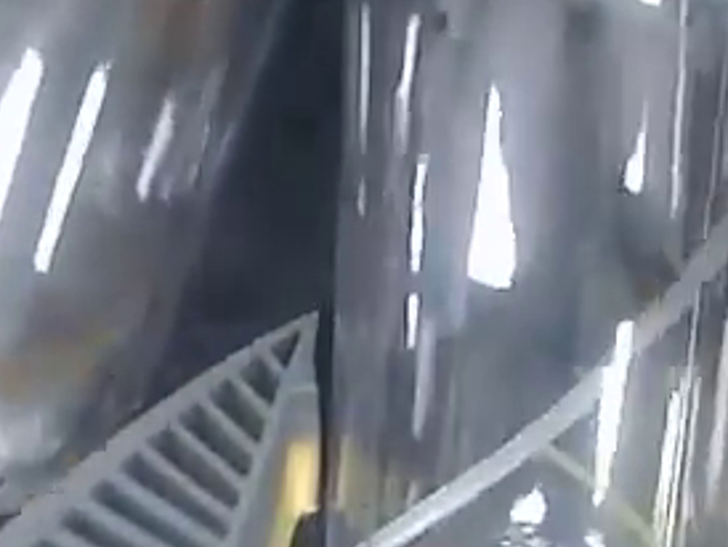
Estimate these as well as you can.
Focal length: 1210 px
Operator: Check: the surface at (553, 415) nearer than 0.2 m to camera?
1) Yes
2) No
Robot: 1) Yes
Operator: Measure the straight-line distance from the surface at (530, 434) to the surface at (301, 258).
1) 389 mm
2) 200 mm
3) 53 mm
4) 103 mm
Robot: 3) 53 mm
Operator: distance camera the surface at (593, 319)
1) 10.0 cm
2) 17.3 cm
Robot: 1) 10.0 cm
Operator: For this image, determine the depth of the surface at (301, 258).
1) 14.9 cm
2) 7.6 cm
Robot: 1) 14.9 cm
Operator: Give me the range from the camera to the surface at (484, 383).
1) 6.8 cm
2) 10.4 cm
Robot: 2) 10.4 cm
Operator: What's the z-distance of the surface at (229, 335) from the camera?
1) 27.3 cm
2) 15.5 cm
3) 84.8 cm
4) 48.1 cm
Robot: 2) 15.5 cm
